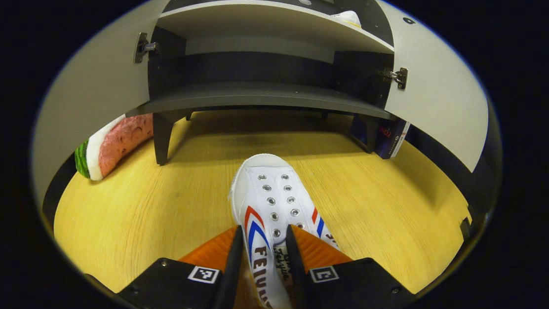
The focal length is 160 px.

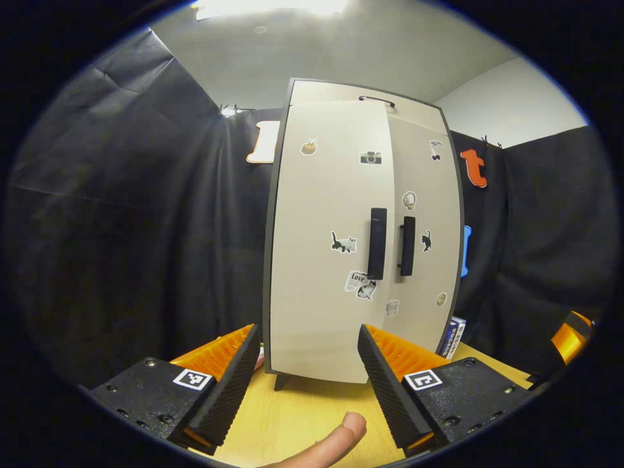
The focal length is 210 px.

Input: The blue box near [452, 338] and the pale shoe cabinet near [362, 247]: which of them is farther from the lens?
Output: blue box
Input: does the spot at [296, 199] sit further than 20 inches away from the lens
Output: no
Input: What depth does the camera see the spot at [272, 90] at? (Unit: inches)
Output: 38.2
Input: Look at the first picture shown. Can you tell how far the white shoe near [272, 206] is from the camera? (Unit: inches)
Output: 5.8
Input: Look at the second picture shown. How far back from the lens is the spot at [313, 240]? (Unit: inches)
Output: 7.7
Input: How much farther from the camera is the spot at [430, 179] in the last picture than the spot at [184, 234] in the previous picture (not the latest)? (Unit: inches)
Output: 3.5
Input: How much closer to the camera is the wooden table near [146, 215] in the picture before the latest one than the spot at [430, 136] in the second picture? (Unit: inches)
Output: 3.4
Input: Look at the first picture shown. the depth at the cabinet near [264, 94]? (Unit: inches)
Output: 8.3
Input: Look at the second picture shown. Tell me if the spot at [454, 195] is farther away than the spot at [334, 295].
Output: yes
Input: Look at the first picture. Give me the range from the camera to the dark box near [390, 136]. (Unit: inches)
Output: 12.7
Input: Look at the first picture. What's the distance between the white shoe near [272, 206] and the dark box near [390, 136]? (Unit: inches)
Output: 14.5
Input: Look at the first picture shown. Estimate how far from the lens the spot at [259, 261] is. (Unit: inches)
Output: 3.8
